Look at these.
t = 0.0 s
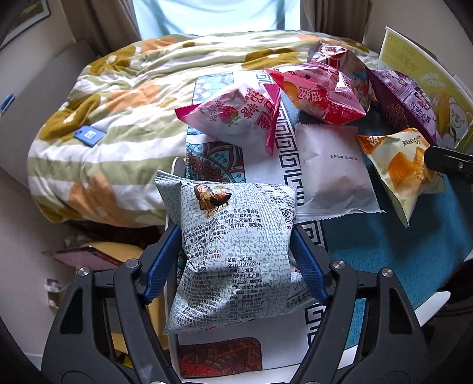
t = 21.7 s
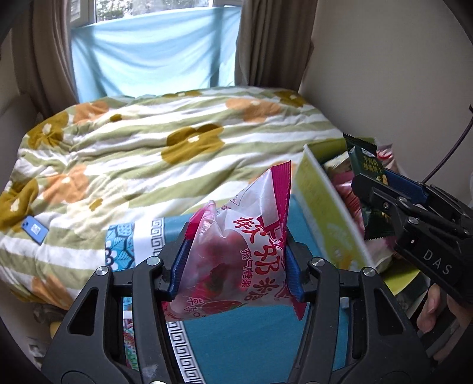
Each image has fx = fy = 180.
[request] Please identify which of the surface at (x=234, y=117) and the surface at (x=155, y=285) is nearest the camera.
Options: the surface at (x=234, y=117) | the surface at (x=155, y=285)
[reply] the surface at (x=155, y=285)
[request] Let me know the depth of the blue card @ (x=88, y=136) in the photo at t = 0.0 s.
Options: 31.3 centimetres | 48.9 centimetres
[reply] 48.9 centimetres
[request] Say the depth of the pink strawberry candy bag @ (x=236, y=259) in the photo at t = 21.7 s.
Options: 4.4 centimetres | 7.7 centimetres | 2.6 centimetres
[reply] 7.7 centimetres
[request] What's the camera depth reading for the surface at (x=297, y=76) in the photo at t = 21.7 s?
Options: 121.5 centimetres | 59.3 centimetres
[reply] 121.5 centimetres
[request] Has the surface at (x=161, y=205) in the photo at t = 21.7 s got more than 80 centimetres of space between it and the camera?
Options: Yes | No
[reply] No
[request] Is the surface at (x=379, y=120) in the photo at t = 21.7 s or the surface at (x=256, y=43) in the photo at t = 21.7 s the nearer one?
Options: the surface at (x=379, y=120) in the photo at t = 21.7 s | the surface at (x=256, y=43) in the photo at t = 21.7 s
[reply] the surface at (x=379, y=120) in the photo at t = 21.7 s
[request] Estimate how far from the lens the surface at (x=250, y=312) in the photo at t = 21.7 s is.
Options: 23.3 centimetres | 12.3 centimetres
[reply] 23.3 centimetres
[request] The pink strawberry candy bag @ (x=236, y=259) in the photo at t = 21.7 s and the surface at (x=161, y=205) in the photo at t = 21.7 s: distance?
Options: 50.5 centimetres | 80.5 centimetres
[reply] 50.5 centimetres
